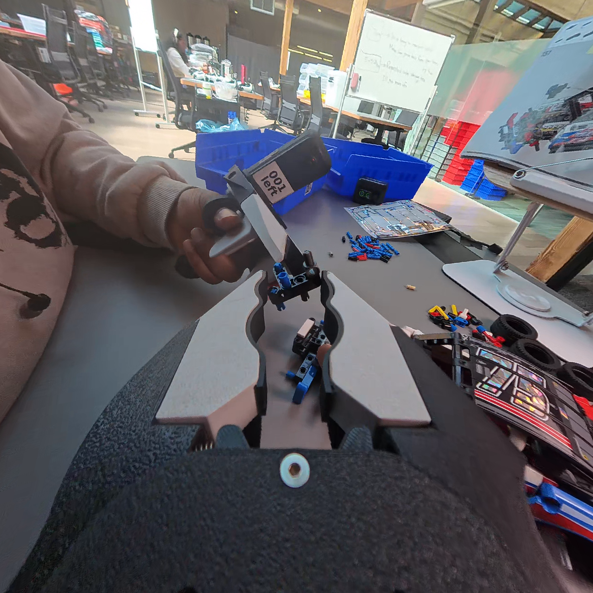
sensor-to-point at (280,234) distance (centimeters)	16.7
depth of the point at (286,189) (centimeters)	28.0
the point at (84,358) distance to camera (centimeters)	21.0
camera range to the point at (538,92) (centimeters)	34.6
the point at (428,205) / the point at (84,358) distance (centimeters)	382.6
